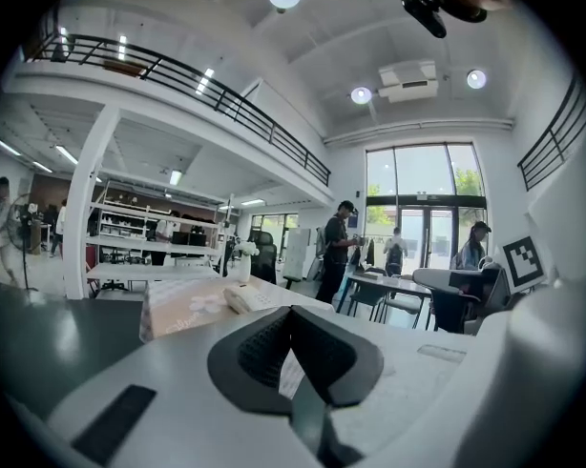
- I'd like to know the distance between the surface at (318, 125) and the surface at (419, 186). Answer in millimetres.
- about 3576 mm
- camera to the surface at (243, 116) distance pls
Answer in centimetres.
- about 219.8 cm
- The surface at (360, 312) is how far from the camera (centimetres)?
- about 216.5 cm
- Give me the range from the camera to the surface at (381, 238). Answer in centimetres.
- about 367.2 cm
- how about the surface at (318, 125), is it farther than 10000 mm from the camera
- nope
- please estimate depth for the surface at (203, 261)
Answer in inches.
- about 98.0 in
